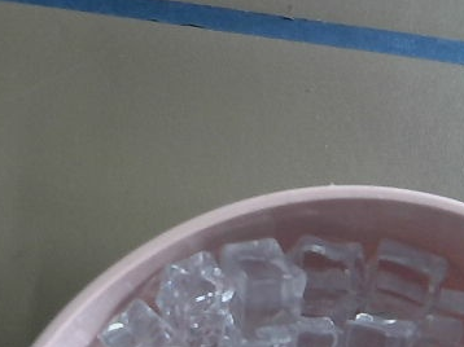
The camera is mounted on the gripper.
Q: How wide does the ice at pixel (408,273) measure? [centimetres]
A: 2.4 cm.
